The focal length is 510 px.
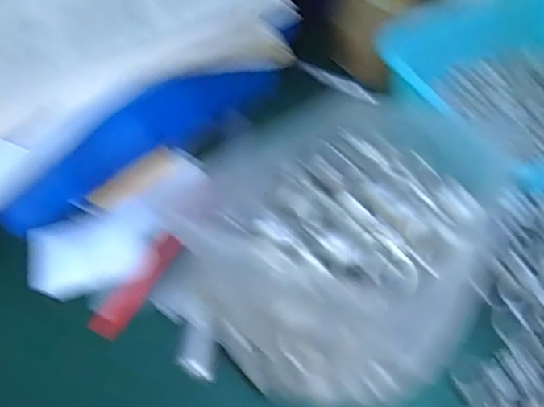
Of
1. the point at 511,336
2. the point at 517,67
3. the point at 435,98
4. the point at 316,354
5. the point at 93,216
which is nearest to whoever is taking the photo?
the point at 316,354

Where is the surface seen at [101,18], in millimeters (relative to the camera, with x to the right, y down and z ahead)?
(-127, -138, 385)

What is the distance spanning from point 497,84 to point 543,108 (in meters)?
0.050

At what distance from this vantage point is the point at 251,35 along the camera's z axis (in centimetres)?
37.9

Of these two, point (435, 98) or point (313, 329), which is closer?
point (313, 329)

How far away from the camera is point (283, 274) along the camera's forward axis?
0.296m

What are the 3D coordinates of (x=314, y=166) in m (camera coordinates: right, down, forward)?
(0.028, -0.024, 0.328)

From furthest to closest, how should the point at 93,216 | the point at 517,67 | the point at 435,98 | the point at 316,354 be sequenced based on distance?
the point at 517,67 > the point at 435,98 > the point at 93,216 > the point at 316,354

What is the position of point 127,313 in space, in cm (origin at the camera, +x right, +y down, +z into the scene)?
(-10.4, 8.0, 37.3)

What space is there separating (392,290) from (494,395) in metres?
0.125

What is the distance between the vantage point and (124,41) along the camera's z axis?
1.217 ft

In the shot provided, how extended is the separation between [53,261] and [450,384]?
300 mm

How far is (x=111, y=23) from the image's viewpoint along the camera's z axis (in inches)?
14.99

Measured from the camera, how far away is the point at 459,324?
0.998 feet

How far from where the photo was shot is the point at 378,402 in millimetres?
298

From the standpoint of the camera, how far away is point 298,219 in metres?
0.303

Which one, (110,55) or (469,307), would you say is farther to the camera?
(110,55)

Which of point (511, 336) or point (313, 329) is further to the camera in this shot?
point (511, 336)

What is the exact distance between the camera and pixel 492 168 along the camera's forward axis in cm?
43.7

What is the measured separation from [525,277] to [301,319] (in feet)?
0.663

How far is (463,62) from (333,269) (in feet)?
1.090

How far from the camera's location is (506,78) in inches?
20.62

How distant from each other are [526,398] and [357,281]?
0.156m
